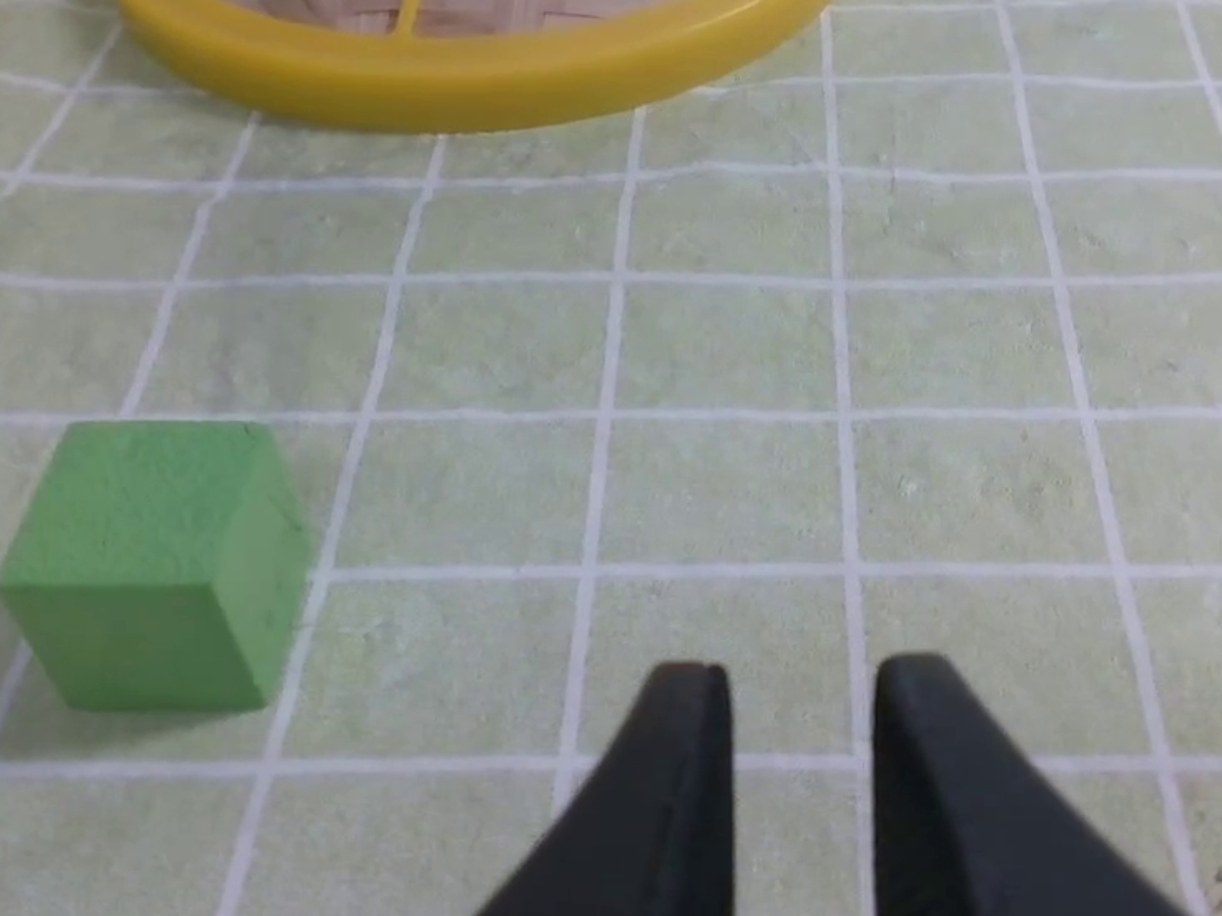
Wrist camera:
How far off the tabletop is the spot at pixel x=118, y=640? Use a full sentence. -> Relative to the tabletop, the height of the spot at pixel x=118, y=640 is 20 mm.
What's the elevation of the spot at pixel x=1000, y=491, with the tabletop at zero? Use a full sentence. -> The spot at pixel x=1000, y=491 is 0 mm above the tabletop.
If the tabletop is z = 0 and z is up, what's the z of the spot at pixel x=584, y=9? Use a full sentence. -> The spot at pixel x=584, y=9 is 17 mm above the tabletop.
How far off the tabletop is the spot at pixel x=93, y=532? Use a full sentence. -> Relative to the tabletop, the height of the spot at pixel x=93, y=532 is 35 mm.
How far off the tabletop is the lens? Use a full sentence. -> The camera is 216 mm above the tabletop.
